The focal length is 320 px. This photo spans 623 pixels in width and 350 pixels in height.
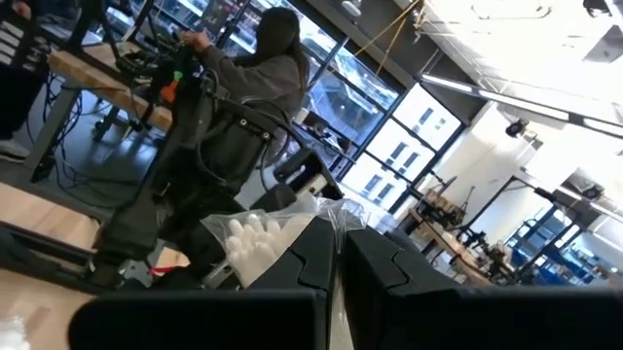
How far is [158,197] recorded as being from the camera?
1.027 ft

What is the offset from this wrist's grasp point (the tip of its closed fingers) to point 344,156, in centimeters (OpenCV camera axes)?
(50.6, -28.9, 471.7)

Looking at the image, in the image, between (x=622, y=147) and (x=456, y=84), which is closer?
(x=622, y=147)

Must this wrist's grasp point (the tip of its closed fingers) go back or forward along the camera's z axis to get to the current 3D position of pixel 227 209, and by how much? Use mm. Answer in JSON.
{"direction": "forward", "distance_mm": 157}

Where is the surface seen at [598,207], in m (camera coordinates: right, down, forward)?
(3.133, 0.368, 3.410)

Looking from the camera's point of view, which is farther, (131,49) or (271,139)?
(131,49)

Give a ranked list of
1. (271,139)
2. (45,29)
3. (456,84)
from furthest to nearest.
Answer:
(456,84) → (45,29) → (271,139)

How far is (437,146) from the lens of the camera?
4927 mm

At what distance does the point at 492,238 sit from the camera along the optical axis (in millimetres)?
4090

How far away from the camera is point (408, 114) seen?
4751mm

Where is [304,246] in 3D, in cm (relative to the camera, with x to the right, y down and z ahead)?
(-0.1, 1.8, 7.8)

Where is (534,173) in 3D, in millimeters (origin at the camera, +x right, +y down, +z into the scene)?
(2981, -4, 4164)

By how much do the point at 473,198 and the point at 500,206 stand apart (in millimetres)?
361

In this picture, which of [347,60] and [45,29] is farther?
[347,60]

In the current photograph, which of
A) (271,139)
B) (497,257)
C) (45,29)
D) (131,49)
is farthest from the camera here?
(497,257)

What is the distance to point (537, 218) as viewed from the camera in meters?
3.912

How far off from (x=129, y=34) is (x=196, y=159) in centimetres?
225.1

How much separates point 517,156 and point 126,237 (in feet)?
16.206

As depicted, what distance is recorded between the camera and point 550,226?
3727mm

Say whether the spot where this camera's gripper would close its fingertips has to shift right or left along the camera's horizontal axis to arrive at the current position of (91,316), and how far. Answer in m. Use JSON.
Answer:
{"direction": "left", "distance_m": 0.035}

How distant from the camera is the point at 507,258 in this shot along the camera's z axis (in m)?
3.255

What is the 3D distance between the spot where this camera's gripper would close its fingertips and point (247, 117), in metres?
0.201

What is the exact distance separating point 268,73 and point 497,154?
13.096 feet

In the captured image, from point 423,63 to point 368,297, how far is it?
506.4cm

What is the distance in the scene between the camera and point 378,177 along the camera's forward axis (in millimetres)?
4984

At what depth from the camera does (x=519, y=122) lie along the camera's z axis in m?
4.384

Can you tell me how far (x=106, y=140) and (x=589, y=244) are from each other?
16.747ft
